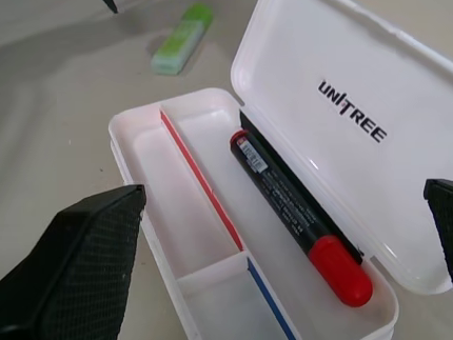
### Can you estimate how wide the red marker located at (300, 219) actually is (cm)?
1.6 cm

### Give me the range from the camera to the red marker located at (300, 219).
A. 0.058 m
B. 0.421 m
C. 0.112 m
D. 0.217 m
D

